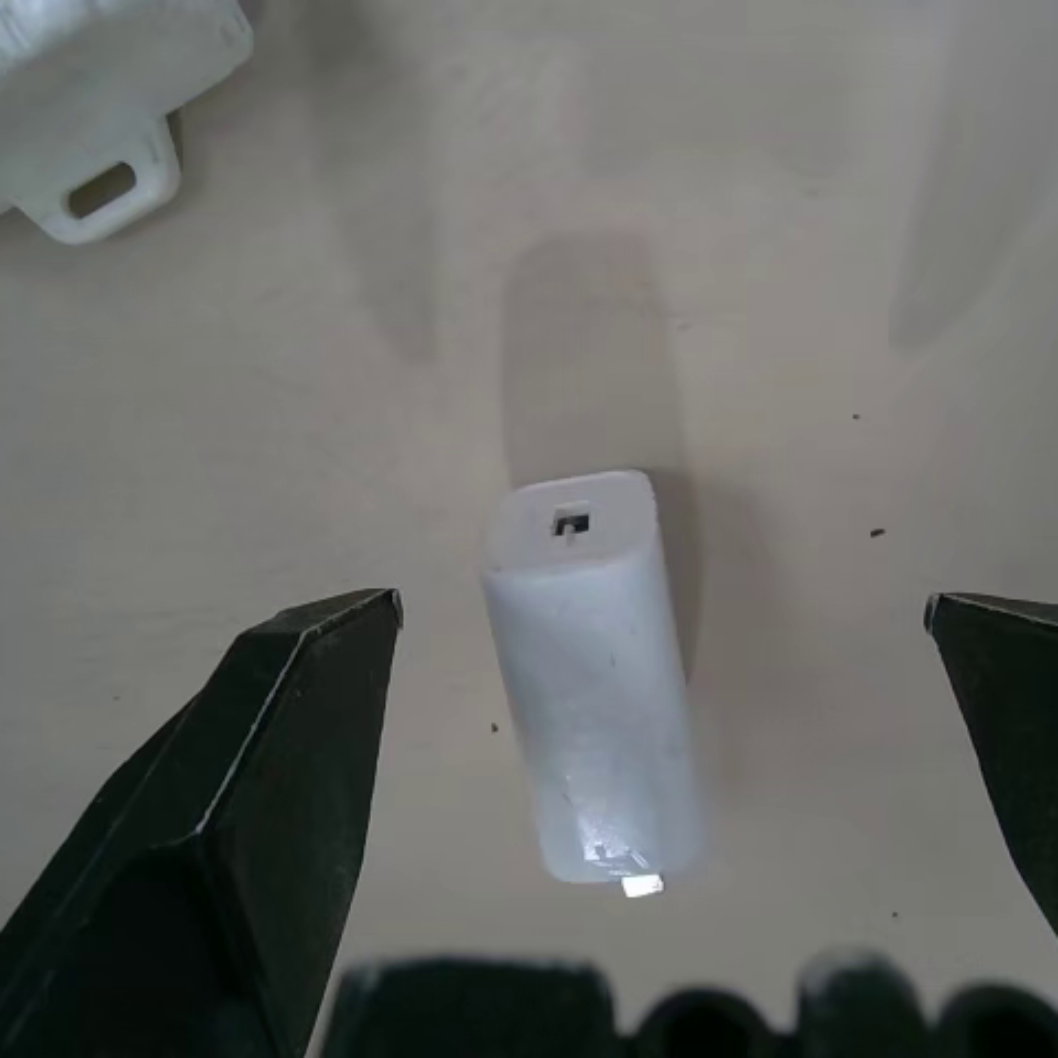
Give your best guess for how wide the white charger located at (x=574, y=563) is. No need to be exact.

The width across the white charger located at (x=574, y=563) works out to 2 cm.

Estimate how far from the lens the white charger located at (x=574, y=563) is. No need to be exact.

The z-distance from the camera to the white charger located at (x=574, y=563) is 11 cm.

